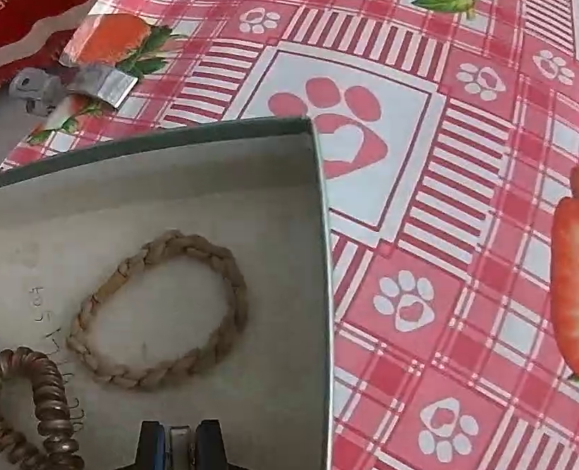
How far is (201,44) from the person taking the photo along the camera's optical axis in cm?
18.5

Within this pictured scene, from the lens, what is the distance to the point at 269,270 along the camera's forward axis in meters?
0.132

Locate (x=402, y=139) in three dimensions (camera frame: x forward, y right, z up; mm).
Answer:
(149, 41, 34)

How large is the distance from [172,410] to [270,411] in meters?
0.031

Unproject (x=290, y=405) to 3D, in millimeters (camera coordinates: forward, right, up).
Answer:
(118, 2, -48)

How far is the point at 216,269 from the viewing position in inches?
5.27

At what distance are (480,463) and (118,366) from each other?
0.119m

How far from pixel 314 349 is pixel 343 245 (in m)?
0.035

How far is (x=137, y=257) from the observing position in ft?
0.450

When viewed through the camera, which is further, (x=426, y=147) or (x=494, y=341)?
(x=426, y=147)

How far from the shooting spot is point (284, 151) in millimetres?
122

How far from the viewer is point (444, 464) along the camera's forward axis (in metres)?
0.110

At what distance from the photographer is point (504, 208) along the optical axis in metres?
0.135

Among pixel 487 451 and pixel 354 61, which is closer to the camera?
pixel 487 451

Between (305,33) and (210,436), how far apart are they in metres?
0.160

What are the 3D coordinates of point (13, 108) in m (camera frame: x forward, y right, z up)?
(0.971, -0.707, 0.383)

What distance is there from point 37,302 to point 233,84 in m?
0.117

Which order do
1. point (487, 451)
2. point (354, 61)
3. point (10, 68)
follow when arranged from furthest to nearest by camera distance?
1. point (10, 68)
2. point (354, 61)
3. point (487, 451)

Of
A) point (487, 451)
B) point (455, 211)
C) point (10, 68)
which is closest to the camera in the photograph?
point (487, 451)

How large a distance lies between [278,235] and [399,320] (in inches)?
1.78

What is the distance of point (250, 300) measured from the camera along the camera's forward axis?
0.425 ft

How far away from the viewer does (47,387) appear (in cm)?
11.8
